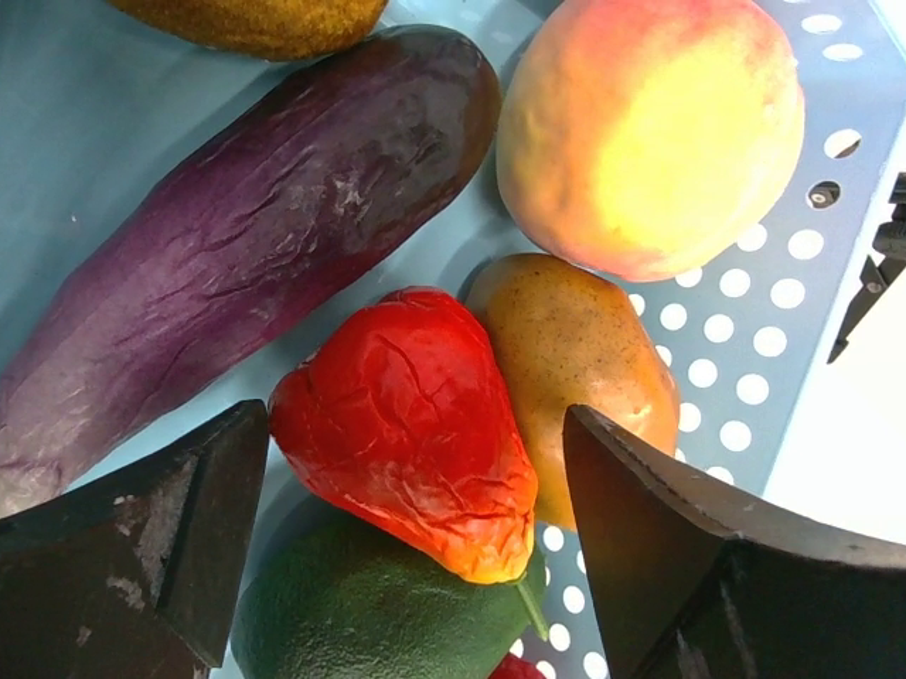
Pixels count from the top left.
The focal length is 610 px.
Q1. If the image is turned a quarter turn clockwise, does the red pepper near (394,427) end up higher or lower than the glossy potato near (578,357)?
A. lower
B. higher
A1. B. higher

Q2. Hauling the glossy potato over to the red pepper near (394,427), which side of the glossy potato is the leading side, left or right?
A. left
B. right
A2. A. left

